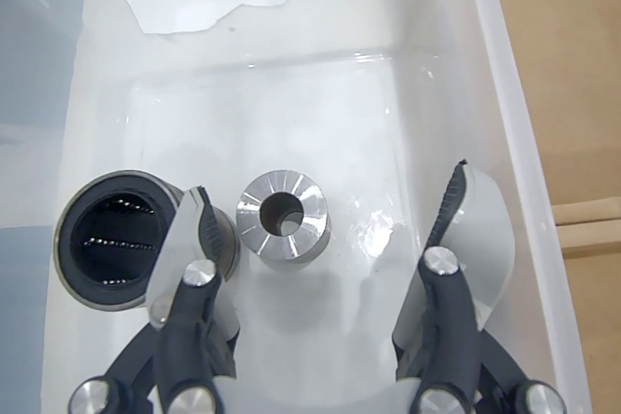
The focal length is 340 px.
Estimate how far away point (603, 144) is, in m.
0.18
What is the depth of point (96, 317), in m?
0.18
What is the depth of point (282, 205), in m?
0.15
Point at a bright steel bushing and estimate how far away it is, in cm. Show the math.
Location: (282, 209)
Edge pixels: (236, 216), (328, 216)
Apparent span = 328 - 236 = 92 px
Actual span ≈ 3.8 cm
Distance = focal length · actual span / apparent span = 340 · 3.8 / 92 = 14.0 cm
